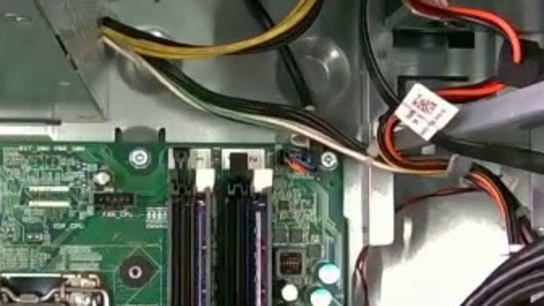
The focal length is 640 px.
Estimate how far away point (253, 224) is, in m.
0.236
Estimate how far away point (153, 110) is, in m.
0.258
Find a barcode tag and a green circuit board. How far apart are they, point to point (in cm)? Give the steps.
Barcode tag: at (425, 110), depth ≈ 17.7 cm
Green circuit board: at (17, 211), depth ≈ 24.5 cm
Offset across the image ≈ 13.3 cm
Depth offset = 24.5 − 17.7 = 6.8 cm
Straight-line distance = √(offset across the image² + depth offset²) = √(13.3² + 6.8²) = 14.9 cm
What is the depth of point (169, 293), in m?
0.244
